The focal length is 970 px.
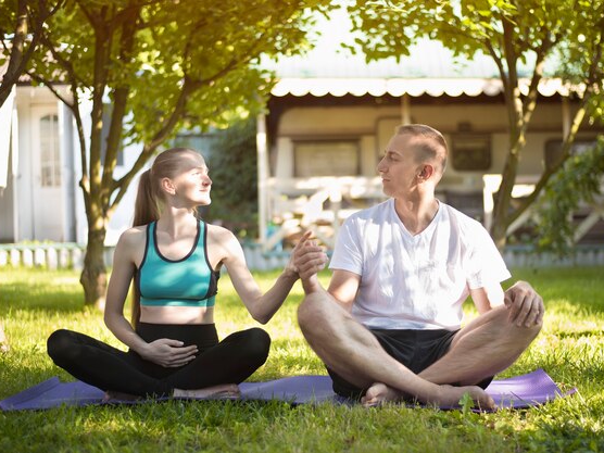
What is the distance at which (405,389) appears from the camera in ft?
13.8

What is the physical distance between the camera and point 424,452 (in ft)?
11.3

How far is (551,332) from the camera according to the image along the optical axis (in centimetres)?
712

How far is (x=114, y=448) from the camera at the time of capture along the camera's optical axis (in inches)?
143

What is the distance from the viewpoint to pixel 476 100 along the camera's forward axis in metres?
16.9

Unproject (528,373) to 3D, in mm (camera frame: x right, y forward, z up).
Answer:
(1206, 5163, -781)

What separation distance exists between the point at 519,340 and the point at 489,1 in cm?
280

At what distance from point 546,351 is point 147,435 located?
3.00 meters

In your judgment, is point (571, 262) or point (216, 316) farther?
point (571, 262)

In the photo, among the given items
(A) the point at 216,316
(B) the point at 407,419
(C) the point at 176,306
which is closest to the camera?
(B) the point at 407,419

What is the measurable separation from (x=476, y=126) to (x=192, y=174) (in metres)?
13.2

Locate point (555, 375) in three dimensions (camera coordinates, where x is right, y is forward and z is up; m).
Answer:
(1.34, 5.11, -0.78)

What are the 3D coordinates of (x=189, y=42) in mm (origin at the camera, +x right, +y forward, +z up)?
(-958, 8281, 1564)

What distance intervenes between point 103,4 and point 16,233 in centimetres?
931

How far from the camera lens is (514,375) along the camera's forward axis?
539cm

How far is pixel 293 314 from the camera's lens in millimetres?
8626

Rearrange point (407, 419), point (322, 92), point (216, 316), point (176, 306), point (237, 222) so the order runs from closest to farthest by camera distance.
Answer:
point (407, 419) < point (176, 306) < point (216, 316) < point (322, 92) < point (237, 222)

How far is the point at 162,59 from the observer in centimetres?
899

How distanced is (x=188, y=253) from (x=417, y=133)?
122 cm

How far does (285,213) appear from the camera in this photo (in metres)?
15.6

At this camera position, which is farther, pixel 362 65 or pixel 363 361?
pixel 362 65

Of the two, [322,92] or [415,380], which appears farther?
[322,92]

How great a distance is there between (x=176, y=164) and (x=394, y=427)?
1.65m
